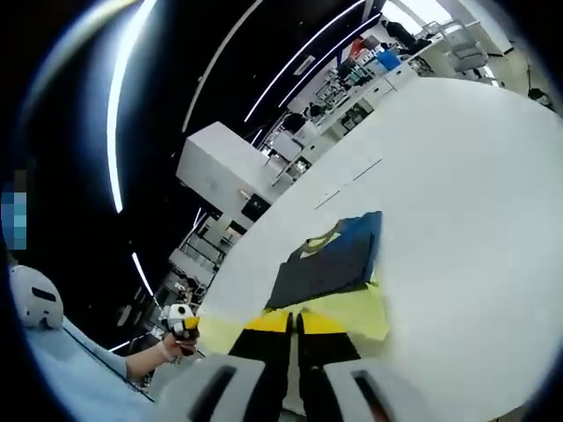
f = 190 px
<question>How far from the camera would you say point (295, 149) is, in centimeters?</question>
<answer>241.8cm</answer>
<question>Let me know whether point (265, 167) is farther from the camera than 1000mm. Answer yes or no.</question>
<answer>Yes</answer>
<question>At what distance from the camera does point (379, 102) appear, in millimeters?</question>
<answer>1644mm</answer>
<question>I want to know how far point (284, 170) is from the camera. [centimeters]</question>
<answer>263.5cm</answer>
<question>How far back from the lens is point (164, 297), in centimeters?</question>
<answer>475.8cm</answer>
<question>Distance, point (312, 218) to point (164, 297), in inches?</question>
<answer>252.8in</answer>
